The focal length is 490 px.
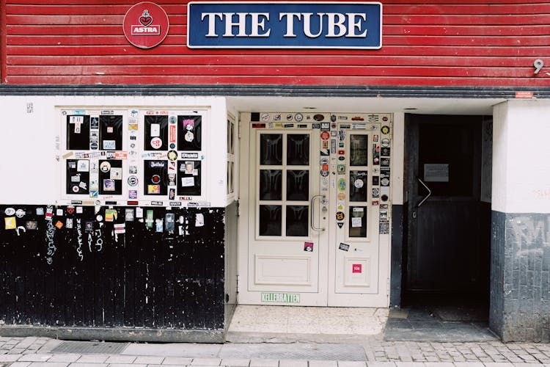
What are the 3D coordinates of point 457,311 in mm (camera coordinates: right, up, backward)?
(2341, -1644, -6348)

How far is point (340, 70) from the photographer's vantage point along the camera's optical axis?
5312 mm

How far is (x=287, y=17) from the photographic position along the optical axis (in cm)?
533

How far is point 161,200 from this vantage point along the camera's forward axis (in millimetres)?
5344

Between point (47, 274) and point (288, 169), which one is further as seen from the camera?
point (288, 169)

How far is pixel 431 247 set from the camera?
23.2ft

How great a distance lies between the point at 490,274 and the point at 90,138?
474cm

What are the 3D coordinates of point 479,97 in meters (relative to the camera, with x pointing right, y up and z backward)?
(2.18, 0.92, -5.25)

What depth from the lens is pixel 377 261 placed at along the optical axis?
21.1ft

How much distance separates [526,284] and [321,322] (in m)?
2.31

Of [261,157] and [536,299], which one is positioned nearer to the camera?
[536,299]

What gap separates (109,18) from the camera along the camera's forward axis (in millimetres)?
5340

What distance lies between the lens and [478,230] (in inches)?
278

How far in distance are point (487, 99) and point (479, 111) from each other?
964mm

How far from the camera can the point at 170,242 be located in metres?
5.34

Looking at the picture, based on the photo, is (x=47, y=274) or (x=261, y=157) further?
(x=261, y=157)

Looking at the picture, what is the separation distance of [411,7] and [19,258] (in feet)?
16.5

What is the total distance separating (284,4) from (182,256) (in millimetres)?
2933

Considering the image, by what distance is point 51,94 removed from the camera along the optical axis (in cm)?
534

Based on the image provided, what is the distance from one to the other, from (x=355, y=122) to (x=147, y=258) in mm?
3086

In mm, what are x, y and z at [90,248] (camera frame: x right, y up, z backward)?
(-2014, -709, -5395)
